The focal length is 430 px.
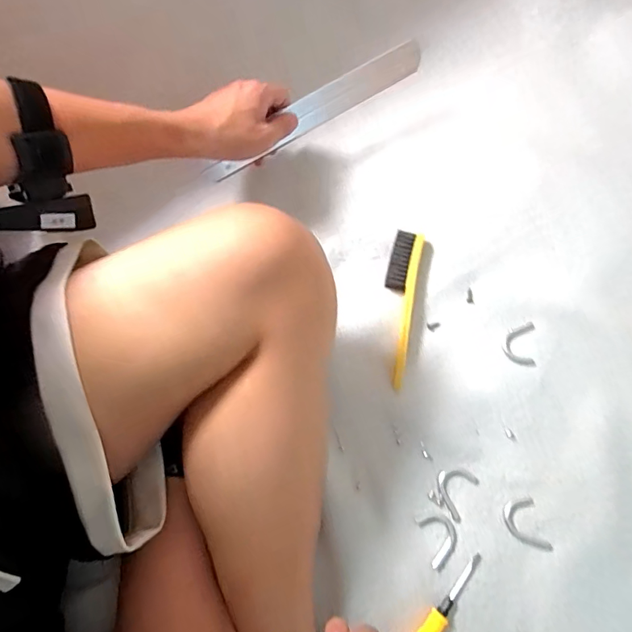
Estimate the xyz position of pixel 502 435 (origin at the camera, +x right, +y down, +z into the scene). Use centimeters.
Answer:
(18.7, 12.0, 43.4)

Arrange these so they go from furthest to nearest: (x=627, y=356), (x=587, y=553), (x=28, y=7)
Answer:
(x=627, y=356) > (x=587, y=553) > (x=28, y=7)

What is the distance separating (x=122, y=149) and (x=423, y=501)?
1.356ft

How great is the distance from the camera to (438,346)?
17.97 inches

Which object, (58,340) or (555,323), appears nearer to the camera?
(58,340)

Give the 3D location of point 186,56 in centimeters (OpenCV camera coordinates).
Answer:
(-14.4, -28.9, 48.3)

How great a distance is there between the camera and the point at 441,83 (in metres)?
0.54

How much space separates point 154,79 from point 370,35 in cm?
27.5

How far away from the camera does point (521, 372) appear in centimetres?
45.0

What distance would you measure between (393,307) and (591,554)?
0.29 meters

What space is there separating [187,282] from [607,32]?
2.007 ft

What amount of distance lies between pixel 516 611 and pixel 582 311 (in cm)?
30.1

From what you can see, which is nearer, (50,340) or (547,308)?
(50,340)

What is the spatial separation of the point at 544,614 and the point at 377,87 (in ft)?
1.77

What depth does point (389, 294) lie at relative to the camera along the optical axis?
46.9 cm

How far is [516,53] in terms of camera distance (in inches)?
21.46

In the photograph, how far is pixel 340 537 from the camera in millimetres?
397

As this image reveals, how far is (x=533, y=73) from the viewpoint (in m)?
0.54

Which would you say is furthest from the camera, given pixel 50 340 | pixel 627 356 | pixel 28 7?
pixel 627 356

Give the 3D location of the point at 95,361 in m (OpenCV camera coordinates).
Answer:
(-0.157, 0.033, 0.308)

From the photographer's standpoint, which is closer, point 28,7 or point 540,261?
point 28,7

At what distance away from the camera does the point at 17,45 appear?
0.38 m

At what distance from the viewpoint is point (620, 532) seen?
400 millimetres
